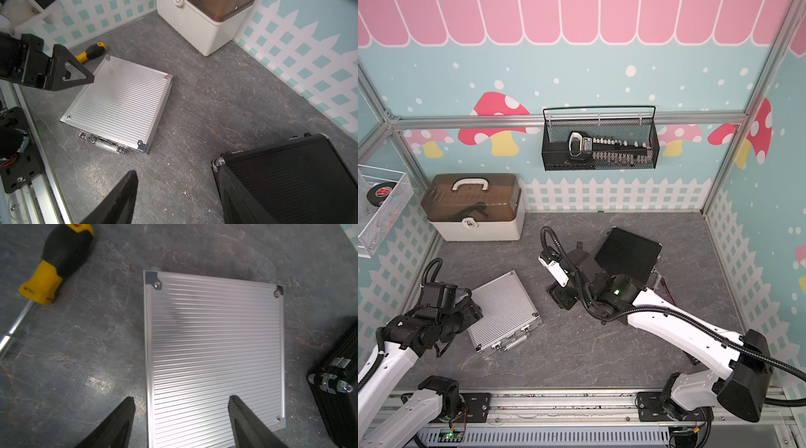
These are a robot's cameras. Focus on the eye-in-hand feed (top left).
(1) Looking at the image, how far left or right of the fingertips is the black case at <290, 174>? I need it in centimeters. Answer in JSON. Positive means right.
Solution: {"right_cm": 24.6}
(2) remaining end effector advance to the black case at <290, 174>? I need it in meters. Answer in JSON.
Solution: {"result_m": 0.122}
